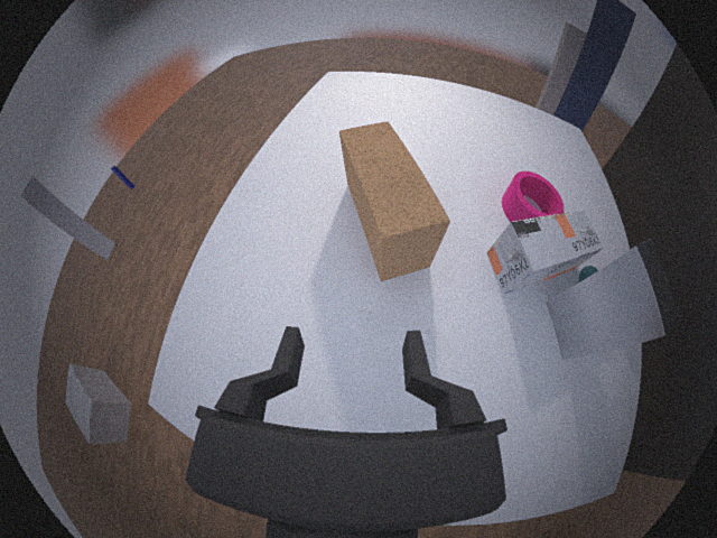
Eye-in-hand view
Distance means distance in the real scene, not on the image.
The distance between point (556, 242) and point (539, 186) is 16 centimetres.
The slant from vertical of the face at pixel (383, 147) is 90 deg.
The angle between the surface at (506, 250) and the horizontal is 90 deg.
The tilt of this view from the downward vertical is 24 deg.
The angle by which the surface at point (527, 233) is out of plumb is 90 deg.
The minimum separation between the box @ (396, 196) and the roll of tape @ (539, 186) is 16 centimetres.
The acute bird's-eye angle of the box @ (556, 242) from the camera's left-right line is 11 deg.
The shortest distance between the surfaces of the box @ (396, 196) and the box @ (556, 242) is 9 centimetres.
